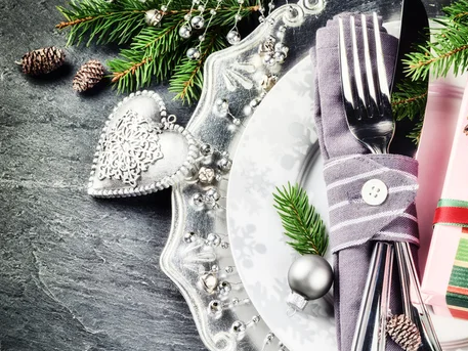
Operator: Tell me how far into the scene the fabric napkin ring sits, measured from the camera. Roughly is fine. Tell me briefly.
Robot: Close to 49 centimeters.
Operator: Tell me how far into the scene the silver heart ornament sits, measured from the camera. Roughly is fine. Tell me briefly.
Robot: Close to 54 centimeters.
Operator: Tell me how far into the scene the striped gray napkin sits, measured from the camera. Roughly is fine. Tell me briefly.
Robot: Close to 50 centimeters.
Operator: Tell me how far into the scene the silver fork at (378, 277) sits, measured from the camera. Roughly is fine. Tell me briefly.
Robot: Close to 50 centimeters.
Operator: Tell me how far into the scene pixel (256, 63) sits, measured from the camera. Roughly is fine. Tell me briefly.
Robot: Close to 56 centimeters.
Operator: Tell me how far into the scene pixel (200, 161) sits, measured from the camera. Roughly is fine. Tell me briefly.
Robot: Close to 55 centimeters.
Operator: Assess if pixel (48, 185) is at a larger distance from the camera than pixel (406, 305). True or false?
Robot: true
